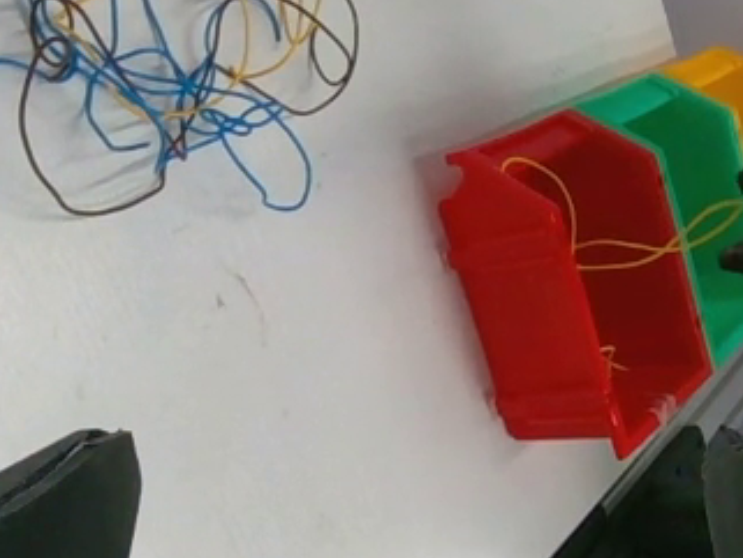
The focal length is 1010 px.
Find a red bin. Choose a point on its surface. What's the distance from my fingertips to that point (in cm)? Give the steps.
Where the fingertips would meet: at (417, 454), depth ≈ 14.9 cm
Red bin: at (568, 371), depth ≈ 53.5 cm
Ahead = object depth - fingertip depth = 53.5 - 14.9 = 38.6 cm
Right of the fingertips ≈ 7.6 cm
Down from the fingertips ≈ 0.4 cm
Distance = √(ahead² + right² + down²) = √(38.6² + 7.6² + 0.4²) = 39.3 cm
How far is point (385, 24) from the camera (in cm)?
53.9
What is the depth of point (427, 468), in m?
0.531
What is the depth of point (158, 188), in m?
0.416
